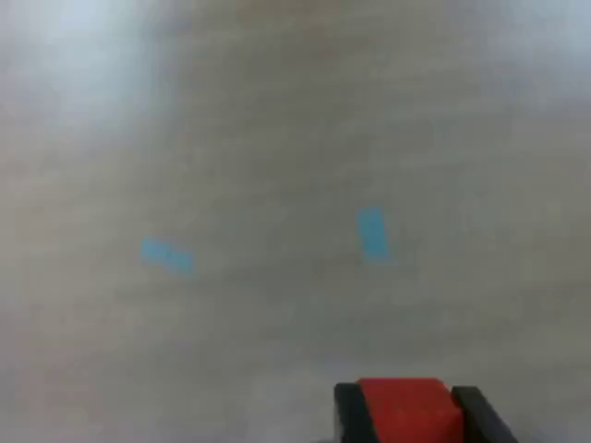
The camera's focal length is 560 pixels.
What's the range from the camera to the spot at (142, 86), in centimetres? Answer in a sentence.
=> The spot at (142, 86) sits 23.8 cm from the camera.
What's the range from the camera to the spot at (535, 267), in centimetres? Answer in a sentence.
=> The spot at (535, 267) sits 26.1 cm from the camera.
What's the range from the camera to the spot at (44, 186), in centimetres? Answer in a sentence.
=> The spot at (44, 186) sits 24.6 cm from the camera.
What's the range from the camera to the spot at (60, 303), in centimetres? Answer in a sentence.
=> The spot at (60, 303) sits 25.8 cm from the camera.
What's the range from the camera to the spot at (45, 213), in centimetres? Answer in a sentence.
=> The spot at (45, 213) sits 24.9 cm from the camera.
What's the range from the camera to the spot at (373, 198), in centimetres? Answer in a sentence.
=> The spot at (373, 198) sits 25.2 cm from the camera.
